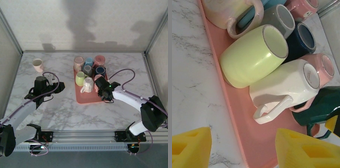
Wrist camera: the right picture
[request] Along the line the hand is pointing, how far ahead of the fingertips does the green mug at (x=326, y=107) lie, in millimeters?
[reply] The green mug at (x=326, y=107) is 179 mm ahead.
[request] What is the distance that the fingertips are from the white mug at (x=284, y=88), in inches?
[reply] The fingertips are 6.0 in from the white mug at (x=284, y=88).
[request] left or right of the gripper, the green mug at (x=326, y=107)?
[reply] It's right for the green mug at (x=326, y=107).
